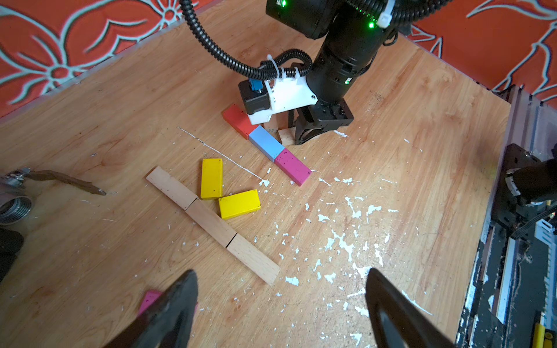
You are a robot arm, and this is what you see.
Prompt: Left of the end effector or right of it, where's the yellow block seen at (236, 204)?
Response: Left

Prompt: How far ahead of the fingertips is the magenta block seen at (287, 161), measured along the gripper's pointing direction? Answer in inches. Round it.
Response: 9 inches

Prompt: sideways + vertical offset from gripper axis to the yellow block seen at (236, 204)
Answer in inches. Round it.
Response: Left 3 inches, down 3 inches

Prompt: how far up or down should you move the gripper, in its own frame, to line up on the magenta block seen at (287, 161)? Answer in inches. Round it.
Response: Down 2 inches

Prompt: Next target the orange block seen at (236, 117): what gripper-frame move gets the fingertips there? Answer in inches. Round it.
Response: Left 3 inches, up 0 inches, forward 11 inches

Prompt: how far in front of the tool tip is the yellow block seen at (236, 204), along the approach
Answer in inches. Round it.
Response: 7 inches

